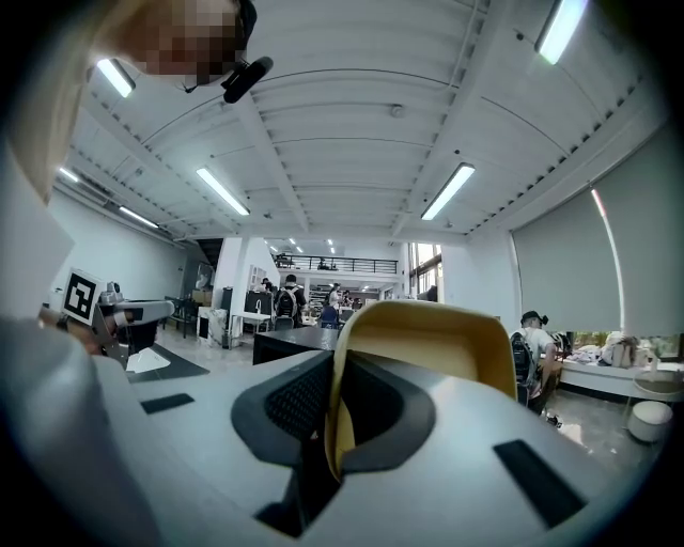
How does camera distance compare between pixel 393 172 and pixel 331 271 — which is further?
pixel 331 271

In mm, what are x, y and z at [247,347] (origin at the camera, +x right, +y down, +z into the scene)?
(-2133, 1743, 3251)

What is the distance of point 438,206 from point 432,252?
3.047 meters

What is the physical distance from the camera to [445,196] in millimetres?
1715

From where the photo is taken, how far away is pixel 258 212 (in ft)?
10.194

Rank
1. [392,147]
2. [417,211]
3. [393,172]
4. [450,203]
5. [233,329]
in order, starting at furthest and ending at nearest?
[233,329] > [417,211] > [450,203] > [393,172] > [392,147]

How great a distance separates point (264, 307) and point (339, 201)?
2.817 meters

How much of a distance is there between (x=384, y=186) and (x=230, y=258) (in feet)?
13.635

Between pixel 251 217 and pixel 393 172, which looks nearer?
pixel 393 172

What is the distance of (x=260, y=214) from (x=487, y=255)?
488.1 centimetres

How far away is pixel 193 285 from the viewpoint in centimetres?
379.4

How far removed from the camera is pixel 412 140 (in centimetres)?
139.9

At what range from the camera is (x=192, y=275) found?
3.802 meters

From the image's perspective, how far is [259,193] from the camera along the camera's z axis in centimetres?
252.0

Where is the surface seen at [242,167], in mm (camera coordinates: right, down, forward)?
(-1394, -1502, 1867)

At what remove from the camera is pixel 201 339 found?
2737mm

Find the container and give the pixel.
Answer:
(428,343)

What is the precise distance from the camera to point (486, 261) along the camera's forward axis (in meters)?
2.684
